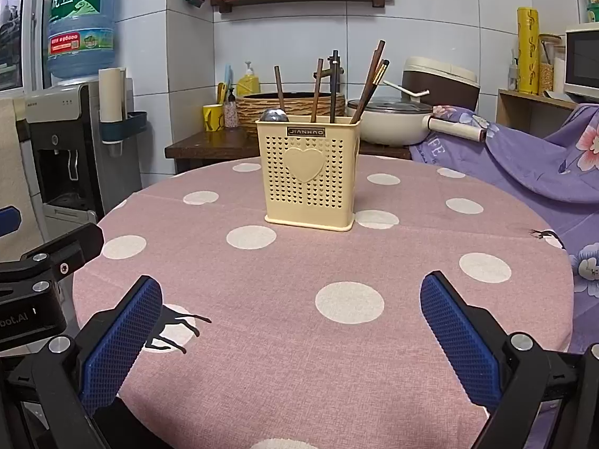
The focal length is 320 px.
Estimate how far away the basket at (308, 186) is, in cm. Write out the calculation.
Physical size ≈ 13.4 cm
Edges: (262, 171), (355, 174)
Size in pixels = sqrt((355 - 262)^2 + (174 - 171)^2) = 93 px
Distance from the camera = focal length * physical size / size in pixels = 320 * 13.4 / 93 = 46.1 cm
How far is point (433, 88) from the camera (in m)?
1.03
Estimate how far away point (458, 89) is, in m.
1.02
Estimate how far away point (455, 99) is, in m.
1.03
